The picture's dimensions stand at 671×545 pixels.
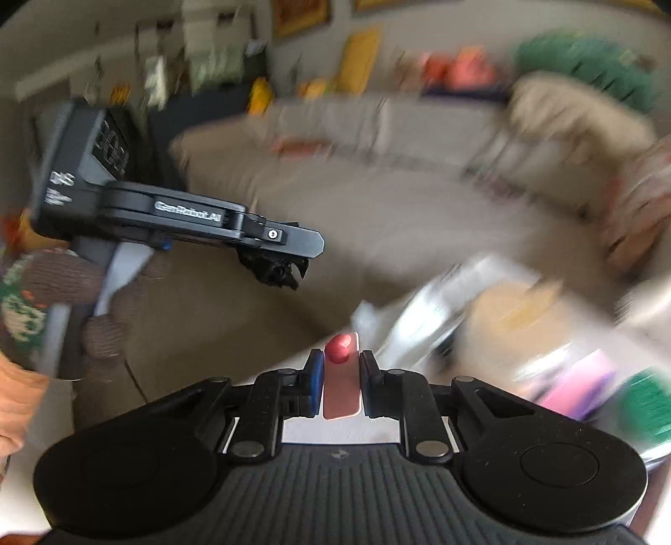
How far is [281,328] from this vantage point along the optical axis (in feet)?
3.648

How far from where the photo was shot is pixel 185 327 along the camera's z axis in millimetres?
1155

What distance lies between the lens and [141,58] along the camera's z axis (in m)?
2.053

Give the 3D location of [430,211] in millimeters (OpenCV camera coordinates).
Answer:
(217, -168, 705)

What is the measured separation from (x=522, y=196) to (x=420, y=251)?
1.524 ft

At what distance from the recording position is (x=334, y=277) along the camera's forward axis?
2.318ft

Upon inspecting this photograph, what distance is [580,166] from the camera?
0.621 m

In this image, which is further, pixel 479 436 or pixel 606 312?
pixel 606 312

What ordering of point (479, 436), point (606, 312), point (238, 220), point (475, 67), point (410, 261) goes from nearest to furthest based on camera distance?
point (479, 436), point (238, 220), point (606, 312), point (410, 261), point (475, 67)

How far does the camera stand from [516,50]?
0.618 metres

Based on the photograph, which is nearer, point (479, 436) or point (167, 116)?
point (479, 436)

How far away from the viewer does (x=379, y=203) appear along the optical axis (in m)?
0.783

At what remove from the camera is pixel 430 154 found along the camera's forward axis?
1.037m

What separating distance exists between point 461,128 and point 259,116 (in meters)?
1.485

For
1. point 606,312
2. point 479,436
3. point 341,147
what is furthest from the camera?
point 341,147

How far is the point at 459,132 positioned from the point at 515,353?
38.70 inches

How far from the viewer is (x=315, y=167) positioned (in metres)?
1.160

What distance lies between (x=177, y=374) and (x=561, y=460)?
3.732 ft

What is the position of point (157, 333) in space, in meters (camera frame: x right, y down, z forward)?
(-0.753, 0.208, 1.130)

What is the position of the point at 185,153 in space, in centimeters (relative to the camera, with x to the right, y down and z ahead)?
(-98.0, -82.9, 170.4)

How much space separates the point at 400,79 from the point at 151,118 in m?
1.708

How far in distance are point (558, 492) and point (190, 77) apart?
9.456 ft

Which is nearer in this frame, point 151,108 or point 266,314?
point 266,314
